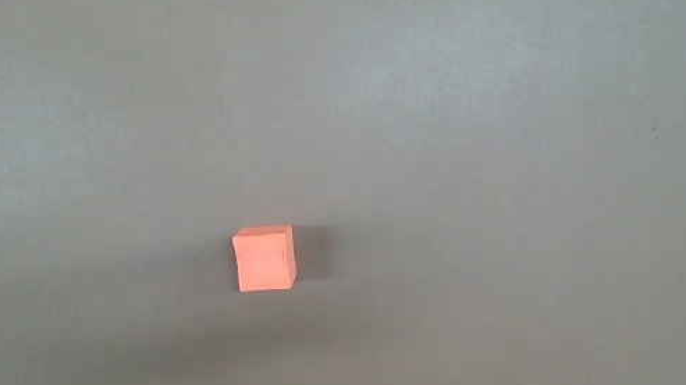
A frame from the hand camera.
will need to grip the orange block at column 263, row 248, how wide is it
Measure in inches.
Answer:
2.5in
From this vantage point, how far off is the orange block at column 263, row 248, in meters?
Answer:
0.598m
